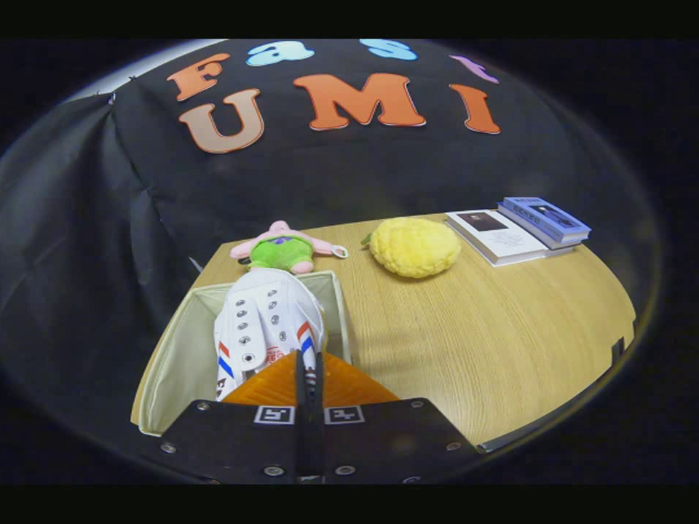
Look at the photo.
Next, the distance between the yellow round plush near x=414, y=247 and the point at x=377, y=241. (Unit: centimeters) -> Approx. 8.7 centimeters
Next, the distance between the point at x=357, y=239 and the point at x=471, y=337. (Unit: centimeters) -> Approx. 38.3 centimeters
Next, the distance between the point at x=448, y=383 and the point at x=341, y=253. (Unit: centimeters) -> Approx. 37.6 centimeters
Next, the distance between the point at x=477, y=328 and the point at x=426, y=298. (Unit: centimeters) -> Approx. 11.2 centimeters
Please report the distance between the lens and the point at x=471, y=337. (Unit: centimeters) -> Approx. 30.6 centimeters
Measured from the camera, is the point at x=357, y=239 farther than the yellow round plush near x=414, y=247? -> Yes
How far does the camera sit from the point at x=426, y=298, in centimeters? -> Approx. 38.5 centimeters
Can you see whether the point at x=341, y=253 or the point at x=477, y=328 is farther from the camera? -> The point at x=341, y=253
